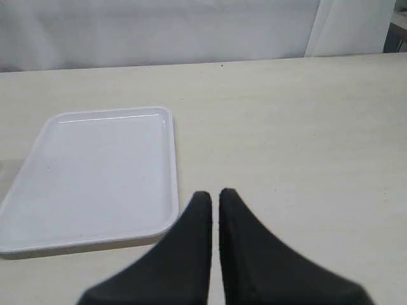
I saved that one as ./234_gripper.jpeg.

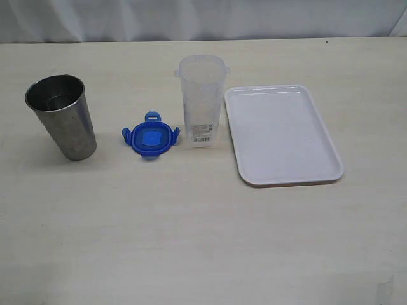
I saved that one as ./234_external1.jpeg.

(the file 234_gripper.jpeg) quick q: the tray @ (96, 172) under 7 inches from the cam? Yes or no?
no
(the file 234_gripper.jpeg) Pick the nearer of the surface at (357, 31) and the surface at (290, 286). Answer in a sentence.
In the depth comparison of the surface at (357, 31) and the surface at (290, 286), the closer one is the surface at (290, 286).
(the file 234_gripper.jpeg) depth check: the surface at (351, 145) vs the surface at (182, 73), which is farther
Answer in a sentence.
Seen from the camera, of the surface at (351, 145) and the surface at (182, 73) the further one is the surface at (182, 73).
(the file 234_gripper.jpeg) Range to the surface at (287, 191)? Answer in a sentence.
The depth of the surface at (287, 191) is 14.8 inches.
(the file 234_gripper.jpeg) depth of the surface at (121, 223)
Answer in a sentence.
The distance between the lens and the surface at (121, 223) is 13.4 inches.
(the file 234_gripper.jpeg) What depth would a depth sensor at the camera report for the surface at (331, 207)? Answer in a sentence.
From the lens, the surface at (331, 207) is about 14.0 inches away.
